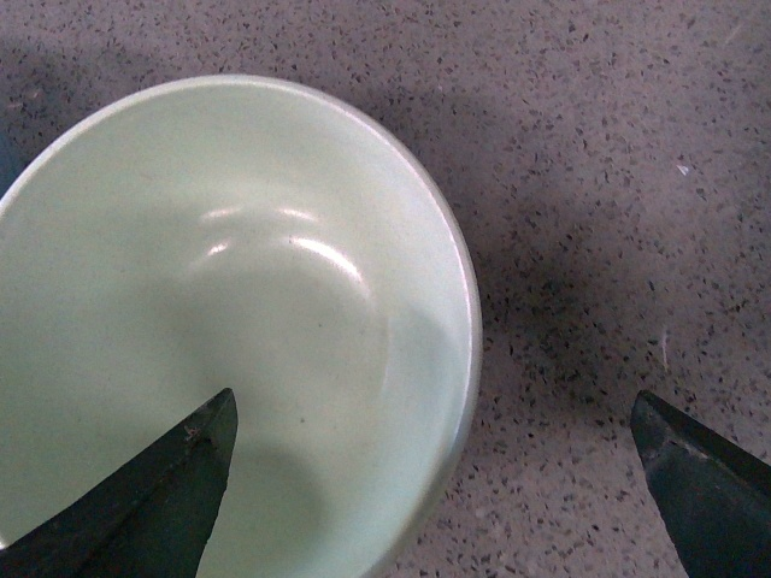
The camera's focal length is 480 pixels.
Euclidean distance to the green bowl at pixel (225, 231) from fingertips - 3.9 inches
